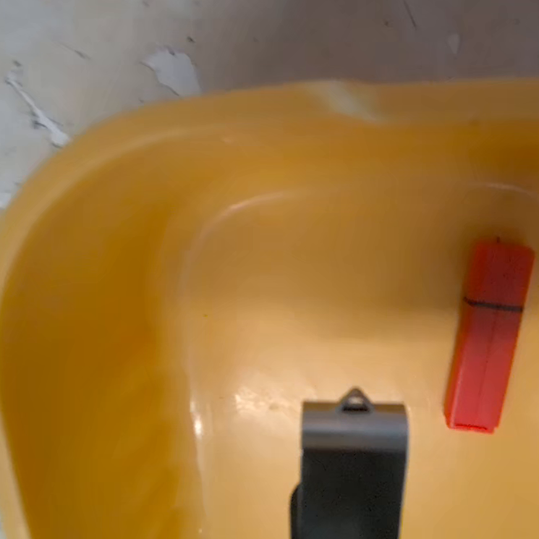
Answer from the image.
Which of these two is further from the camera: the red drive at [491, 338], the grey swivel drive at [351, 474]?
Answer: That would be the red drive.
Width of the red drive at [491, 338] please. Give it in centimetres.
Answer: About 1.7cm.
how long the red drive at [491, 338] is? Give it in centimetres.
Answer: It measures roughly 5.5cm.
